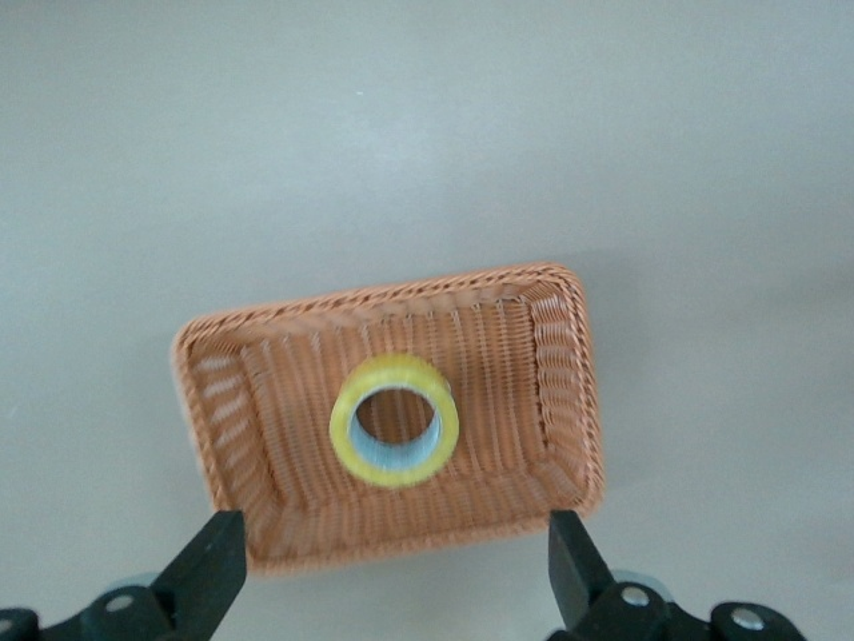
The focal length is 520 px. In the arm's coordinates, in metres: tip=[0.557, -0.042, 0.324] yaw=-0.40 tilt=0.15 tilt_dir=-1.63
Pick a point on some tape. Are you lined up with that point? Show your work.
Tape: at (375, 461)
Where the gripper would land: (402, 316)
Gap right in the picture: about -0.027 m
Gap up in the picture: about -0.123 m
Picture right, in the arm's axes = (cos(yaw), sin(yaw)) = (cos(-0.40), sin(-0.40)) = (0.921, -0.389)
Picture up, in the arm's axes = (-sin(yaw), cos(yaw)) = (0.389, 0.921)
Move = gap right * picture right + gap up * picture up = -0.027 * (0.921, -0.389) + (-0.123) * (0.389, 0.921) = (-0.073, -0.103) m
Goal = tip + move = (0.557, -0.042) + (-0.073, -0.103) = (0.484, -0.145) m
Length of the move = sqrt((-0.073)^2 + (-0.103)^2) = 0.126 m
Lined up (within 0.02 m)? 0.126 >= 0.02, so no
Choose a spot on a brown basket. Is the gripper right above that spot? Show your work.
Brown basket: at (262, 370)
Where the gripper would land: (402, 316)
Gap right in the picture: about -0.131 m
Gap up in the picture: about -0.048 m
Picture right, in the arm's axes = (cos(yaw), sin(yaw)) = (cos(-0.40), sin(-0.40)) = (0.921, -0.389)
Picture up, in the arm's axes = (-sin(yaw), cos(yaw)) = (0.389, 0.921)
Move = gap right * picture right + gap up * picture up = -0.131 * (0.921, -0.389) + (-0.048) * (0.389, 0.921) = (-0.139, 0.007) m
Goal = tip + move = (0.557, -0.042) + (-0.139, 0.007) = (0.418, -0.035) m
Length of the move = sqrt((-0.139)^2 + 0.007^2) = 0.139 m
Lined up (within 0.02 m)? 0.139 >= 0.02, so no
